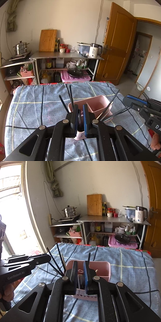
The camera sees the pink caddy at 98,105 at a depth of 29.5 cm.
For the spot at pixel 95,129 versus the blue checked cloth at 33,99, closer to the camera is the spot at pixel 95,129.
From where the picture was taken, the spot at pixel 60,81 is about 158.4 cm away.
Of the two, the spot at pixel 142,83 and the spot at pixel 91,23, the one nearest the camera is the spot at pixel 91,23.
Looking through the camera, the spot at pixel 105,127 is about 6.4 cm away.
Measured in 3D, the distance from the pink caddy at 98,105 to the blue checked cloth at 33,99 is 36.0 cm.
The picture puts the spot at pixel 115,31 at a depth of 110.2 cm.
